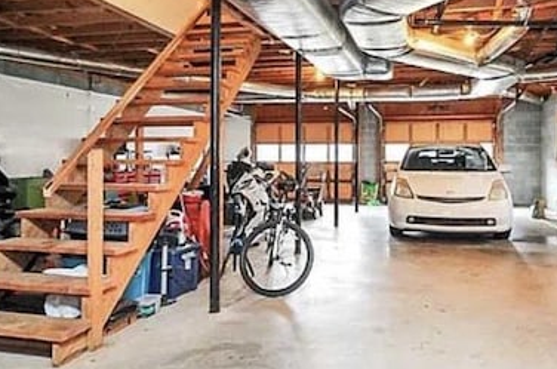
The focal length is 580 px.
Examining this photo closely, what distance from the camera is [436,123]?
12526mm

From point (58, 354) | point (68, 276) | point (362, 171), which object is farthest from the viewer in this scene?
point (362, 171)

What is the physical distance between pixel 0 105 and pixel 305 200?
4.58 m

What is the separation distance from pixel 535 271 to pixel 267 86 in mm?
5881

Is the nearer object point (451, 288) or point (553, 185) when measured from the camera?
point (451, 288)

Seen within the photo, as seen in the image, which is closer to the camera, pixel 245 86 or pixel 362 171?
pixel 245 86

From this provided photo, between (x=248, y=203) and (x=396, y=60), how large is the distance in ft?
7.24

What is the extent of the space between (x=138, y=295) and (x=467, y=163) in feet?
14.8

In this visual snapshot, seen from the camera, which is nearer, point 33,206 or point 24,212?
point 24,212

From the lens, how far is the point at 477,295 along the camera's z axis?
4133mm

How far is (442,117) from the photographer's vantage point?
40.9 feet

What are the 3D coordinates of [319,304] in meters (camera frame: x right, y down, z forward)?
(0.29, 0.82, 4.00)

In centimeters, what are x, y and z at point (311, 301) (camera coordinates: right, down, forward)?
(24, 82, 409)

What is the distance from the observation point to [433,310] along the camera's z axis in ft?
12.4

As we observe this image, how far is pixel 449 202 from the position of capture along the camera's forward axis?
249 inches

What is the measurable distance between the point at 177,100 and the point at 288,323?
2037 mm

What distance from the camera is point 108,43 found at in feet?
24.2

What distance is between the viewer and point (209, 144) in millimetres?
4091

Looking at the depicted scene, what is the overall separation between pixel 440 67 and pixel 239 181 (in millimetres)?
2864

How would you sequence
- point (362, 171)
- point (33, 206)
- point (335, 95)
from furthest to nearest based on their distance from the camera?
1. point (362, 171)
2. point (335, 95)
3. point (33, 206)

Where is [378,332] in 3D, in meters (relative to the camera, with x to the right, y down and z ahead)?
(0.58, 0.86, 3.34)

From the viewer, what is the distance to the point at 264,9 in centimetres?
368

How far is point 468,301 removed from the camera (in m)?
3.98
